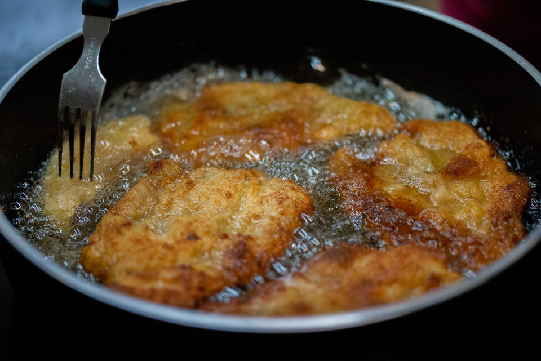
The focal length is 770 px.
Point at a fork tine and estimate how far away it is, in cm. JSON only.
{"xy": [60, 132], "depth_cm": 46.6}
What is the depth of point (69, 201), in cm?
48.2
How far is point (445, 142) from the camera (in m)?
0.529
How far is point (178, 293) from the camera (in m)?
0.400
